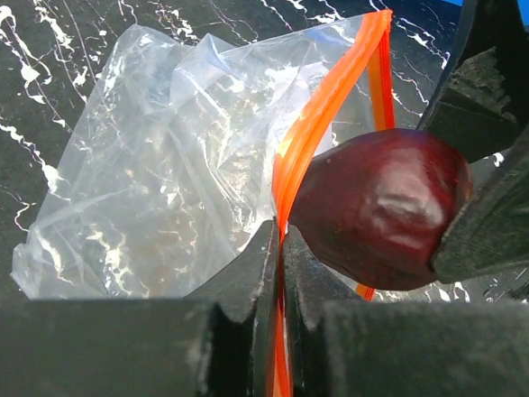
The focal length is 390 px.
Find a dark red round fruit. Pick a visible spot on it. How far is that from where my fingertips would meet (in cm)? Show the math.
Where the fingertips would meet: at (280, 233), depth ≈ 14.9 cm
Dark red round fruit: at (384, 191), depth ≈ 14.8 cm
Forward = object depth − fingertip depth = 14.8 − 14.9 = -0.1 cm
Right of the fingertips ≈ 3.9 cm
Down from the fingertips ≈ -1.6 cm
Total distance = √(forward² + right² + down²) = √((-0.1)² + 3.9² + (-1.6)²) = 4.2 cm
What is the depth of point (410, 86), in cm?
40.4
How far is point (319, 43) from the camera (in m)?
0.389
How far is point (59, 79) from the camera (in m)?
0.371
